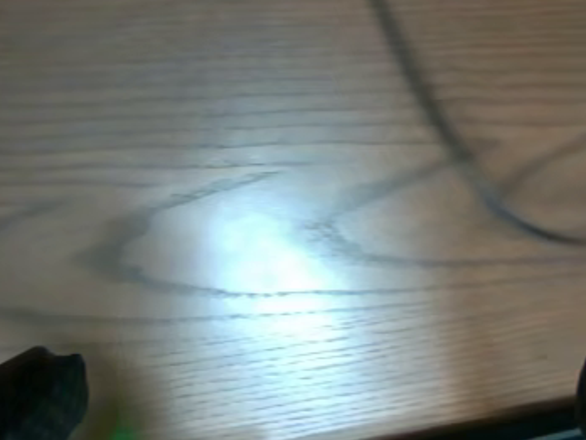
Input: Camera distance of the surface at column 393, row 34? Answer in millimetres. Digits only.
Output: 253
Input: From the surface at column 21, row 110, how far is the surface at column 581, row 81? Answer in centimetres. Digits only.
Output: 27.6
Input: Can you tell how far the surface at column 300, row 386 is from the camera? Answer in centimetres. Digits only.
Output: 33.7
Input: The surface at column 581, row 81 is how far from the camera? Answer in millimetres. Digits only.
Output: 277
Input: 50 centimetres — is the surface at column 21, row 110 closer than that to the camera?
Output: Yes.
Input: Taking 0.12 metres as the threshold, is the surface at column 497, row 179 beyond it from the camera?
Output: Yes.
